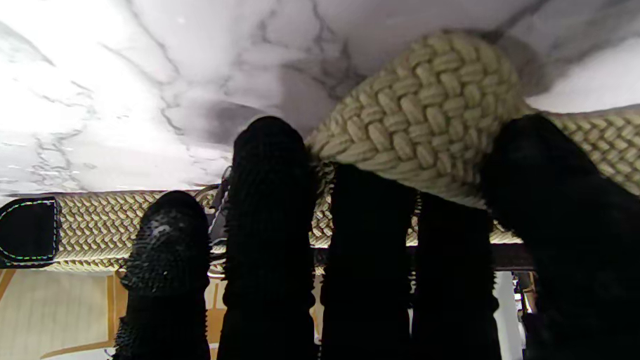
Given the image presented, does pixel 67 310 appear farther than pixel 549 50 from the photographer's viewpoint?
Yes

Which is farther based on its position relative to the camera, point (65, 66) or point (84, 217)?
point (84, 217)

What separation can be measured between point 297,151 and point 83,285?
0.590 m

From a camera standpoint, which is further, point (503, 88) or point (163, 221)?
point (163, 221)

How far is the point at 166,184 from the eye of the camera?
18.7 centimetres

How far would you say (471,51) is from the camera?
0.251ft

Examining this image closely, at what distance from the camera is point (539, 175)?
0.068 m

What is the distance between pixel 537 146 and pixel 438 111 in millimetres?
20

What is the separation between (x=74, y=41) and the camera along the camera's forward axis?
82 millimetres

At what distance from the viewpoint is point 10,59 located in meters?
0.088

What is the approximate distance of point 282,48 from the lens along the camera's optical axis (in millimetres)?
83

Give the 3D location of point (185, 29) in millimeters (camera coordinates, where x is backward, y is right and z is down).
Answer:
(-78, -27, -30)

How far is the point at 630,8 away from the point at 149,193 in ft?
0.651

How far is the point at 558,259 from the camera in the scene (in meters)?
0.058

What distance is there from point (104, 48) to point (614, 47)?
11.2 cm

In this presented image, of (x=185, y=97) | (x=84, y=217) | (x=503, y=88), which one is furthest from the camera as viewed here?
(x=84, y=217)

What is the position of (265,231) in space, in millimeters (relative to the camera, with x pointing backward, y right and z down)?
(-93, -13, 12)

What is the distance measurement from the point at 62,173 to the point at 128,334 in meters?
0.096

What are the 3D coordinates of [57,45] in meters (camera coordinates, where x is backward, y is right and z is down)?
(-0.083, -0.055, -0.028)

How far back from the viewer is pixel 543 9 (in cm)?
7.0

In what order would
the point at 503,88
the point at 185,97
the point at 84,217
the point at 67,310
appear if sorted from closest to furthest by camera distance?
the point at 503,88
the point at 185,97
the point at 84,217
the point at 67,310

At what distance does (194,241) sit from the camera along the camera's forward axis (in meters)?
0.112

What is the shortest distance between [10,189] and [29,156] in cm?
6.5
